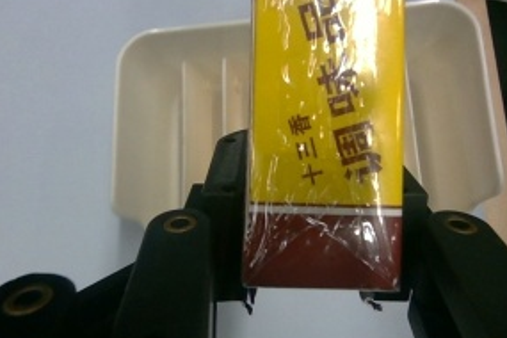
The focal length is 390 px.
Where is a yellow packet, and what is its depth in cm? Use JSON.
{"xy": [328, 98], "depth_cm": 7.4}
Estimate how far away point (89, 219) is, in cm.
34.0
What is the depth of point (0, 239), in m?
0.347
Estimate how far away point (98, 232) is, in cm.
33.6
